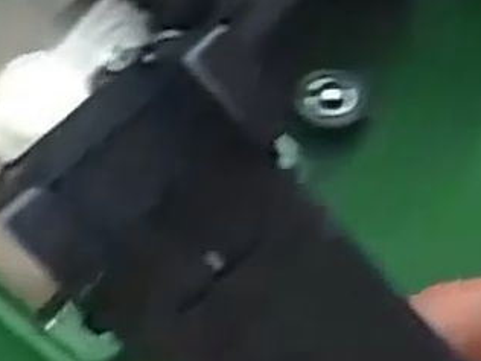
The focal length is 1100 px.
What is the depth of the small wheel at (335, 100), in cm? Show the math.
Opposite edges: (294, 101), (368, 100)
Actual span ≈ 3.8 cm
Span in pixels = √((368 − 294)² + (101 − 100)²) = 74 px
Depth = focal length × actual span / span in pixels = 1100 × 3.8 / 74 = 56.5 cm
